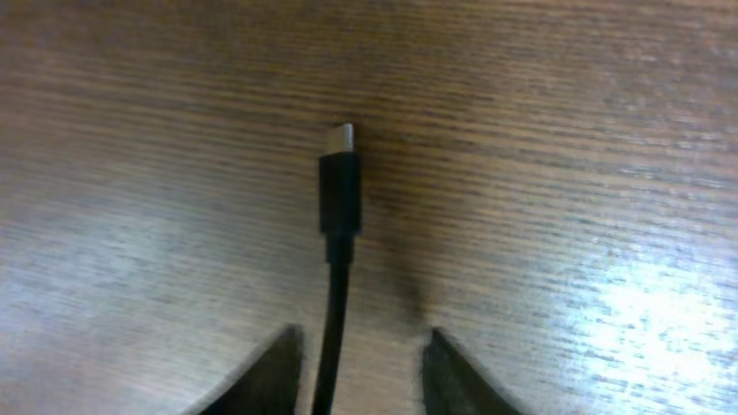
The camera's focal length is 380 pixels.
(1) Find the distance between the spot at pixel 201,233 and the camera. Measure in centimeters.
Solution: 11 centimeters from the camera.
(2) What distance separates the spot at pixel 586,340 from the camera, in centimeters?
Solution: Roughly 10 centimeters.
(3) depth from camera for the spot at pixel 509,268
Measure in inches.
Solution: 4 inches or so.
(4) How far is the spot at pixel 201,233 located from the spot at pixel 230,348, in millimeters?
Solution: Estimated: 40 millimeters.
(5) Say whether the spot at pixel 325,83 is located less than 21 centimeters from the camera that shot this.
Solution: yes
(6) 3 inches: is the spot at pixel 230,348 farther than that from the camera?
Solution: yes
